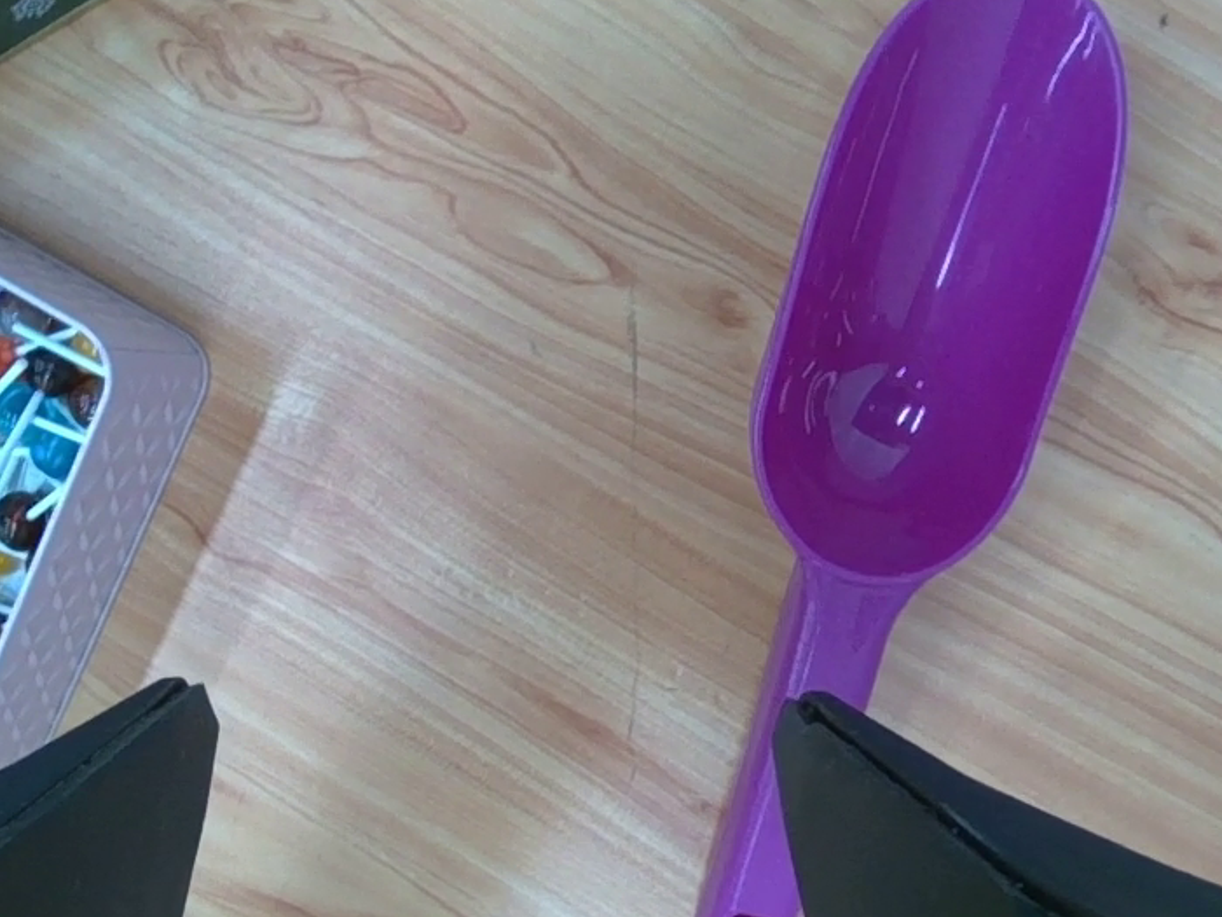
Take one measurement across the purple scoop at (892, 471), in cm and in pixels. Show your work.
Real size ≈ 5.6 cm
Edge pixels: (752, 430), (1007, 505)
Size in the image = √((1007 − 752)² + (505 − 430)²) = 266 px
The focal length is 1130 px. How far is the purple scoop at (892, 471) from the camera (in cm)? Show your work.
Distance from the camera = focal length × real size ÷ size in the image = 1130 × 5.6 ÷ 266 = 23.8 cm
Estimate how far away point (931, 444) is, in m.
0.249
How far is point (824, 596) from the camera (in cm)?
24.5
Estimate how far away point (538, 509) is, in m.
0.294
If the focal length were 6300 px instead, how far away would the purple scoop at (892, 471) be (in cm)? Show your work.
Distance from the camera = focal length × real size ÷ size in the image = 6300 × 5.6 ÷ 266 = 132.6 cm
